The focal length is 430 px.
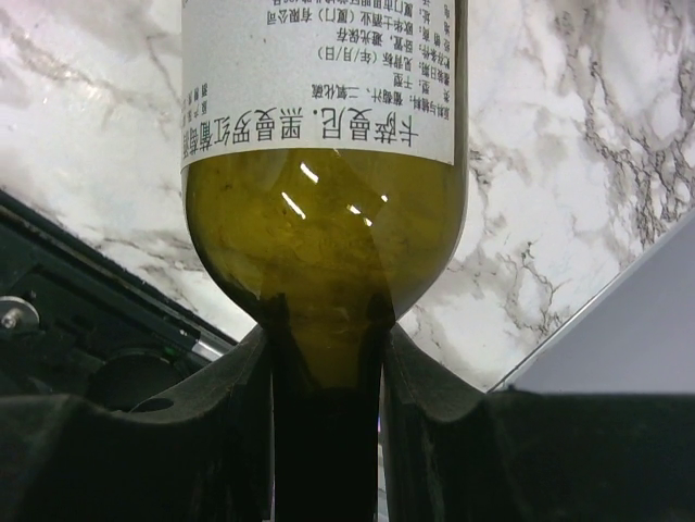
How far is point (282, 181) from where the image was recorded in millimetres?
84

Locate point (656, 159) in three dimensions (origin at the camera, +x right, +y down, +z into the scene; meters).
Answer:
(0.232, -0.079, 0.319)

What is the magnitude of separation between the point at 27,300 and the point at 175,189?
11.9 centimetres

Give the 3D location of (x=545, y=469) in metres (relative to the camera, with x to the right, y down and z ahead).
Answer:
(0.014, 0.015, 0.031)

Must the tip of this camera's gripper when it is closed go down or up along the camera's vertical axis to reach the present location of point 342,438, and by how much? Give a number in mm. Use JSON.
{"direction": "down", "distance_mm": 25}

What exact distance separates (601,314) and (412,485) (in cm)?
36.8

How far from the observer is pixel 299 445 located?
0.109m

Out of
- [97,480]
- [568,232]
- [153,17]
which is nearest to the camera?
[97,480]

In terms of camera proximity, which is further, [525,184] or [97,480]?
[525,184]

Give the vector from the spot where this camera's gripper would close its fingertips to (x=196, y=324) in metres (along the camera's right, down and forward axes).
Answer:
(-0.104, 0.023, 0.151)

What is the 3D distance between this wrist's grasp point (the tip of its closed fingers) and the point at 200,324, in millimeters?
183

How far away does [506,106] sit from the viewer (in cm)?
28.0

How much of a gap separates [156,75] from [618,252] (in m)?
0.361

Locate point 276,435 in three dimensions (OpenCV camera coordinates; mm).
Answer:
(-20, 45, 113)

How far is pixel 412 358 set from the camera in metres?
0.097

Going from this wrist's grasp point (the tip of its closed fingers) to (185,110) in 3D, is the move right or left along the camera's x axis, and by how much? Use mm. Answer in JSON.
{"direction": "left", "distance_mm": 32}

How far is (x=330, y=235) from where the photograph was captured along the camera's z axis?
0.087 meters

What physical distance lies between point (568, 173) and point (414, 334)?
0.166m

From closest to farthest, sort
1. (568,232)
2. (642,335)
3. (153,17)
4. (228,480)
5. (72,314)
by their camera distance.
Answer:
(228,480) < (153,17) < (72,314) < (568,232) < (642,335)

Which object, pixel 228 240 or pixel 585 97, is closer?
pixel 228 240

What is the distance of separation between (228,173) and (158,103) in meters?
0.190

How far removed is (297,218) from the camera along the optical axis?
8.6 centimetres

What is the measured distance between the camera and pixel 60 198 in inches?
9.84

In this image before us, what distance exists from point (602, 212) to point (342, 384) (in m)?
0.305

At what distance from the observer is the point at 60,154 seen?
241 mm

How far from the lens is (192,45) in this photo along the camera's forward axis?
0.091 m

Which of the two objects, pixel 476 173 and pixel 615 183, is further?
pixel 615 183
